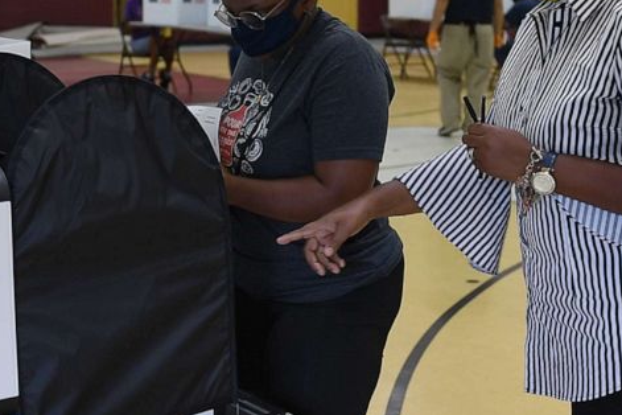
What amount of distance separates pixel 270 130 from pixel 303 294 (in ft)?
0.95

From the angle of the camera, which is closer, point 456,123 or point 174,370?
point 174,370

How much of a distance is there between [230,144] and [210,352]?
1.64 ft

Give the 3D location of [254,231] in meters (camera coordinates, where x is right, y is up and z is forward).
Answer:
(-0.10, -0.04, 2.26)

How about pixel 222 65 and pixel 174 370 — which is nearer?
pixel 174 370

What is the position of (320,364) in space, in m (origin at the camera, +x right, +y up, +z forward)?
(0.02, -0.27, 2.21)

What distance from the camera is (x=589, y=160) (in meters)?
1.78

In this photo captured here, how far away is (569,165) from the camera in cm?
178

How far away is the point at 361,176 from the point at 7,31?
49.5ft

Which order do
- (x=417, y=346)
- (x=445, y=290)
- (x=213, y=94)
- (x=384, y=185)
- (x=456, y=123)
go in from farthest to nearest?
(x=213, y=94)
(x=456, y=123)
(x=445, y=290)
(x=417, y=346)
(x=384, y=185)

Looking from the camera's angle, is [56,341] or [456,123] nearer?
[56,341]

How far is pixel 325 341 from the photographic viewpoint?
2.21 meters

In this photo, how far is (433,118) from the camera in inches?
447

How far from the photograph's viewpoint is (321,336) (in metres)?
2.21

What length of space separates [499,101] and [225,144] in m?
0.53

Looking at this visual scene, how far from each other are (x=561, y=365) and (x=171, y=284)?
58 centimetres

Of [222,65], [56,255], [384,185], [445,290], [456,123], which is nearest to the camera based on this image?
[56,255]

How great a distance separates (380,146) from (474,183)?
0.22 metres

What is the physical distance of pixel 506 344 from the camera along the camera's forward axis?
485 cm

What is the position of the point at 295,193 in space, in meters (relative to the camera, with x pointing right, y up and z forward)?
(-0.03, 0.02, 2.17)

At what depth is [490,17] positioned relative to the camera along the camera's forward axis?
10.2 meters

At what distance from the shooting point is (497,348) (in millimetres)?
4799

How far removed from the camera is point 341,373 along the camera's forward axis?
87.1 inches
